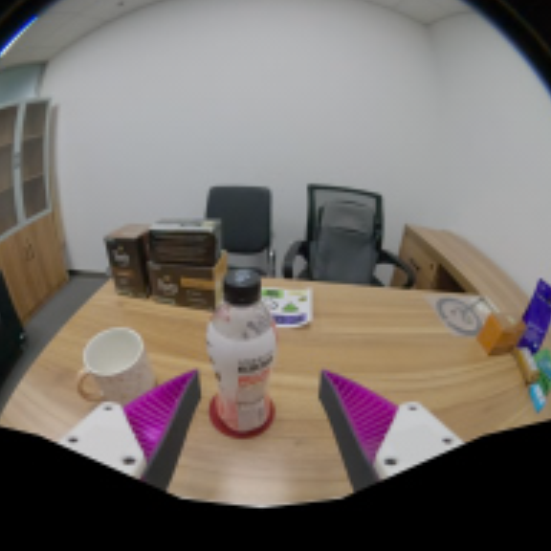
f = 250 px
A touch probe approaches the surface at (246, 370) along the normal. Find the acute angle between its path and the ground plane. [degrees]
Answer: 0 degrees
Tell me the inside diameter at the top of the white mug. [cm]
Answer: 8.4 centimetres
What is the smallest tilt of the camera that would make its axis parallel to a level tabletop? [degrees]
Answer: 29 degrees
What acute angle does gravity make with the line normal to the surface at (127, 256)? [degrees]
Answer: 88 degrees
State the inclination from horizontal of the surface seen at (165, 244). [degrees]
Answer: 89 degrees
